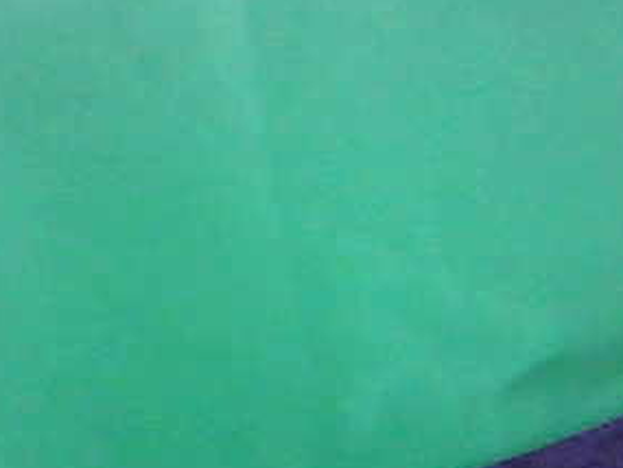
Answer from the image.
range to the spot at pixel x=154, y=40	38.5 cm
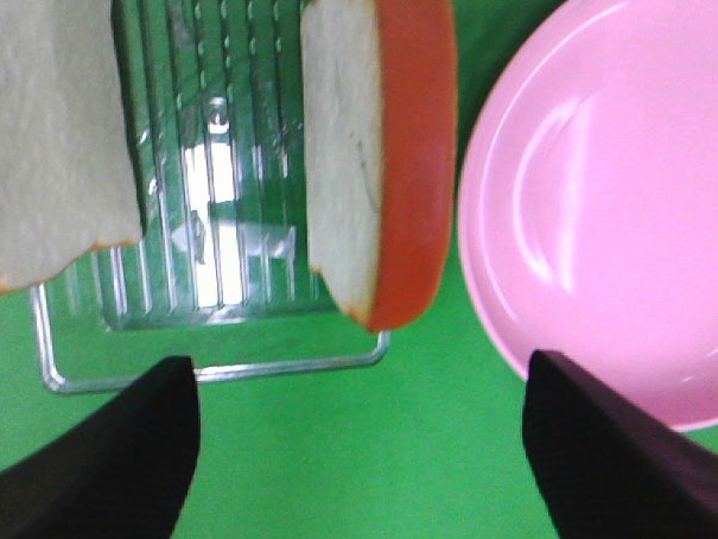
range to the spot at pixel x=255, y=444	29.6 cm
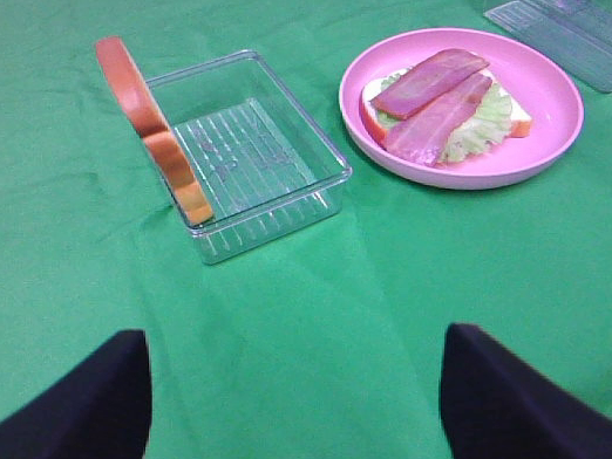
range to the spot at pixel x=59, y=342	40.5 cm
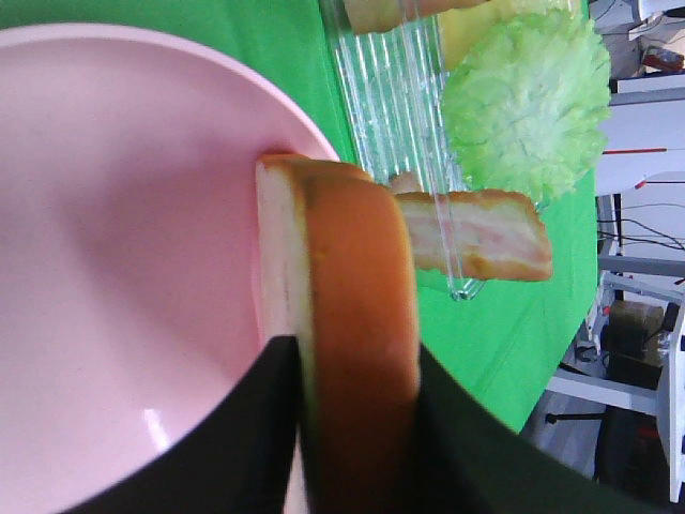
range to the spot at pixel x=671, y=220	297.9 cm
